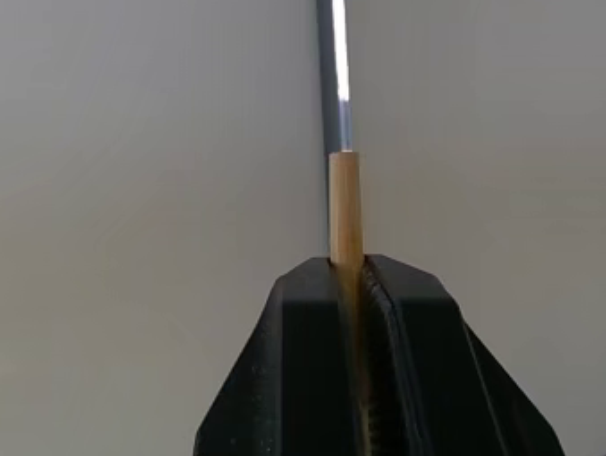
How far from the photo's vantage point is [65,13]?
565 mm

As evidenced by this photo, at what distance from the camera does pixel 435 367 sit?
70 millimetres

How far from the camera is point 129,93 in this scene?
597mm

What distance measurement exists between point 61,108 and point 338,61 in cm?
27.7

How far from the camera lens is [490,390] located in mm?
70

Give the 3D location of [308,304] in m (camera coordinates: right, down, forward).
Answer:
(0.001, 0.008, 0.077)

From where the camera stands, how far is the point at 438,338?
7.3 cm

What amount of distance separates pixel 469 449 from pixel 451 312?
0.70 inches

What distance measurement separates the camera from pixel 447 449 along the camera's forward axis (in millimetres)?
63

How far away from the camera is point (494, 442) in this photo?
64mm

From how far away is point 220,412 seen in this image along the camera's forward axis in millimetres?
70

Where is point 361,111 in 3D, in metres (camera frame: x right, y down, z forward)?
(0.059, -0.118, 0.721)

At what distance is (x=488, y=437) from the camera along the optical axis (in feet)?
0.212

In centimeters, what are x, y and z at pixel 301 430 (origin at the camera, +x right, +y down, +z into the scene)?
(0.0, 1.8, 6.3)
